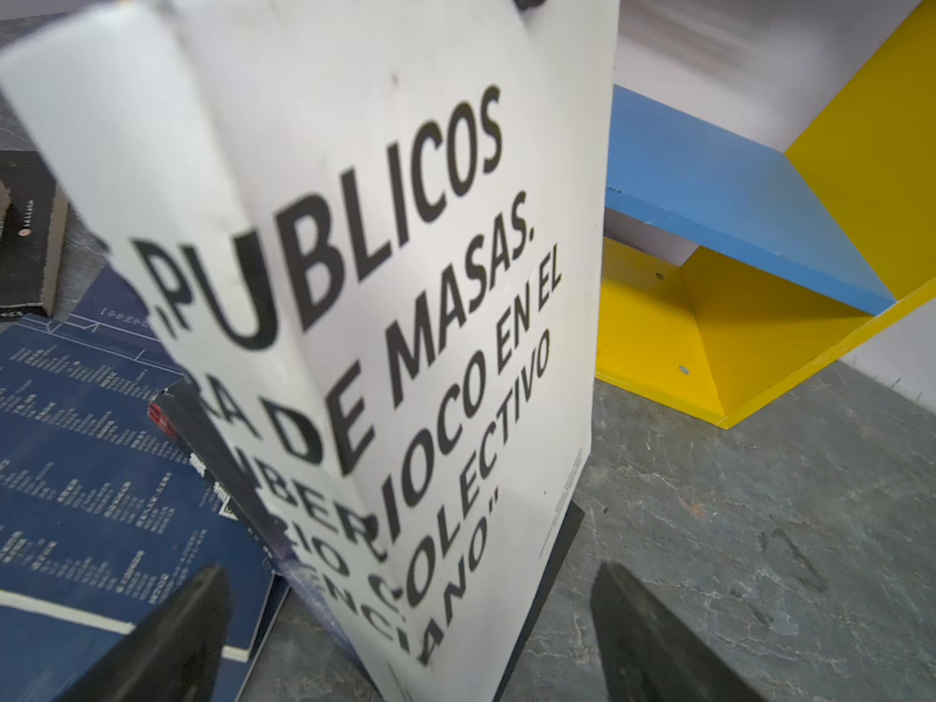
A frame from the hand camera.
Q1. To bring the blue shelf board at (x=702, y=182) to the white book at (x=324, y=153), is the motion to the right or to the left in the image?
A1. left

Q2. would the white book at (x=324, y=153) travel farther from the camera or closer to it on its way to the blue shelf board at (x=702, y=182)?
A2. farther

